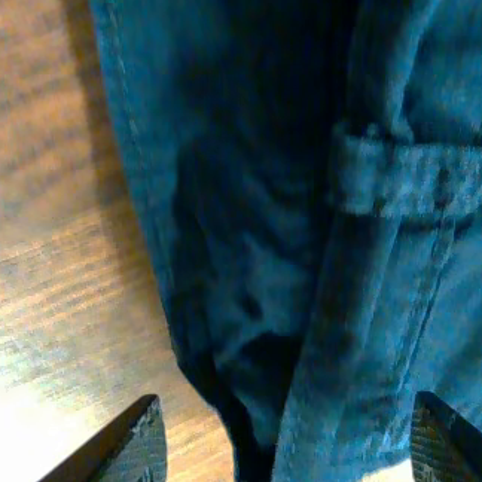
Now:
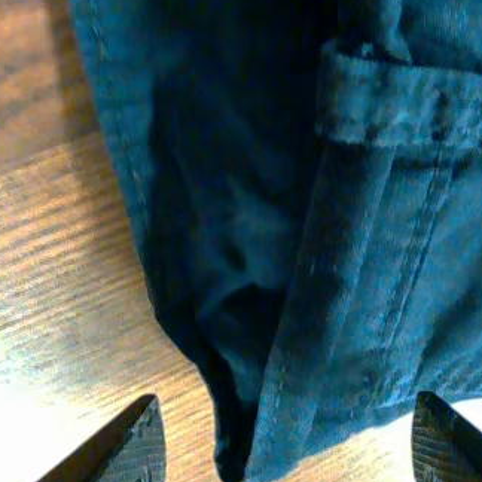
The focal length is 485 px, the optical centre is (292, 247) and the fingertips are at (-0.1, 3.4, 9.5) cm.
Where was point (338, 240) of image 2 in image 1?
[349, 298]
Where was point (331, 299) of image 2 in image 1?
[342, 346]
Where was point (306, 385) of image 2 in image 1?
[322, 420]
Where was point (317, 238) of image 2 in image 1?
[330, 297]
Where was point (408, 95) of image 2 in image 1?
[411, 170]
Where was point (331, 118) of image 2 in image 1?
[340, 191]
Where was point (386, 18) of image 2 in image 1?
[389, 105]
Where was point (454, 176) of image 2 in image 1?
[456, 236]
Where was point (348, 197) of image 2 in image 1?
[358, 259]
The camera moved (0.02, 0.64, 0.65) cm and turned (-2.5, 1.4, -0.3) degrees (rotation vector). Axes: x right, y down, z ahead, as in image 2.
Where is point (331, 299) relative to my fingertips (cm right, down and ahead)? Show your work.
In image 1: (342, 346)
Lens distortion: small
Corrected for the turn = (342, 346) rotated by (2.5, -1.4, 0.3) degrees = (329, 324)
Shift in y = 324 - 299 = 25 px
Pixels from centre = 324 - 247 = 77 px
Depth = (focal length × move down - pixels from centre × move ahead) / shift = (485 × 0.64 - 77 × 0.65) / 25 = (310.4 - 50.05) / 25 = 260.35 / 25 = 10.4 cm
Right of the camera = (x - centre x) × depth / focal length = (331 - 292) × 10.4 / 485 = 0.8 cm
Down from the camera = (y - centre y) × depth / focal length = (299 - 247) × 10.4 / 485 = 1.1 cm
From the fingertips = (right, down, depth) - fingertips = (0.8, 1.1, 10.4) - (-0.1, 3.4, 9.5) = (0.9, -2.3, 0.9) cm
Would closing now pinch that exact spot? no
